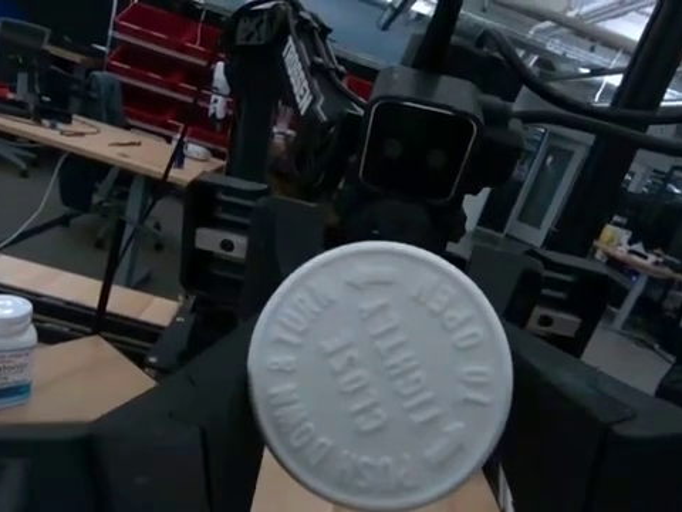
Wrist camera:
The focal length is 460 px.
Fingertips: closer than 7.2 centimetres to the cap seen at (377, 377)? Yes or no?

yes

